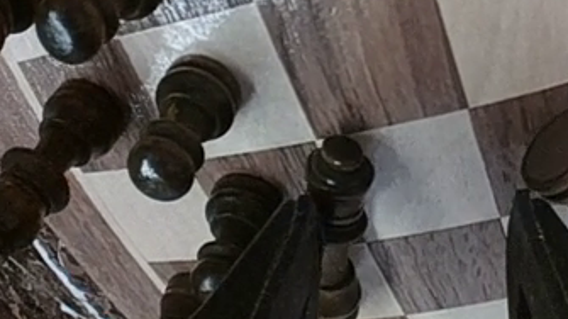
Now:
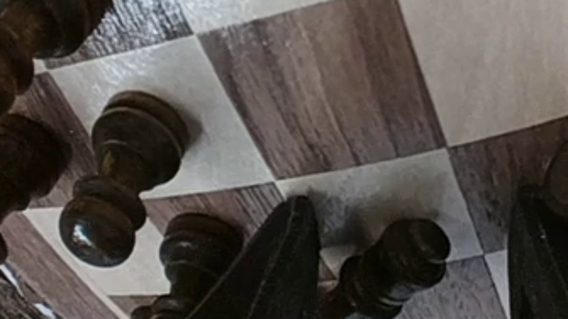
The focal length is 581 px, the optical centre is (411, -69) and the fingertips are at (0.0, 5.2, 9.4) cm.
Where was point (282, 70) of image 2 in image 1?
[328, 34]
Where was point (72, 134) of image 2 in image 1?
[133, 98]
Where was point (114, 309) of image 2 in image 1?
[152, 277]
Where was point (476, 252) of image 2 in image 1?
[493, 214]
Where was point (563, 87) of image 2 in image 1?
out of view
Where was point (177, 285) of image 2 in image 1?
[222, 235]
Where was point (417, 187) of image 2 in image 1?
[441, 147]
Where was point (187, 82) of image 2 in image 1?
[244, 45]
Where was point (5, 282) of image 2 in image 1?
[41, 263]
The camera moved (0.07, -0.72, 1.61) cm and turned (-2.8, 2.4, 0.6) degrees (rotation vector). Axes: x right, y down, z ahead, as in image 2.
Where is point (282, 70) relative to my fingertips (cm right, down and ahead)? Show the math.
Same point in image 1: (328, 34)
Lens distortion: small
Without the rotation = (328, 34) rotated by (2.8, -2.4, -0.6) degrees = (305, 7)
Parallax in y = 7 − 70 = -63 px
Pixels from centre = 7 − (-69) = 76 px
Depth = (focal length × move down − pixels from centre × move ahead) / parallax = (581 × (-0.72) − 76 × 1.61) / (-63) = (-418.32 − 122.36) / (-63) = -540.68 / (-63) = 8.6 cm
Right of the camera = (x − centre x) × depth / focal length = (282 − 411) × 8.6 / 581 = -1.9 cm
Down from the camera = (y − centre y) × depth / focal length = (70 − (-69)) × 8.6 / 581 = 2.1 cm
Offset = (right, down, depth) − fingertips = (-1.9, 2.1, 8.6) − (0.0, 5.2, 9.4) = (-1.9, -3.1, -0.8) cm
Is that point where the fingertips would close? no
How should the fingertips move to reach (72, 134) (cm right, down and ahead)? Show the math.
Same point in image 1: (133, 98)
Lens distortion: too large to triangulate
Estimated depth ≈ 8.6 cm
Right of the camera ≈ -6.0 cm
Down from the camera ≈ 3.6 cm
Offset = (right, down, depth) − fingertips = (-6.0, 3.6, 8.6) − (0.0, 5.2, 9.4) = (-6.0, -1.6, -0.8) cm
Is that point where the fingertips would close? no
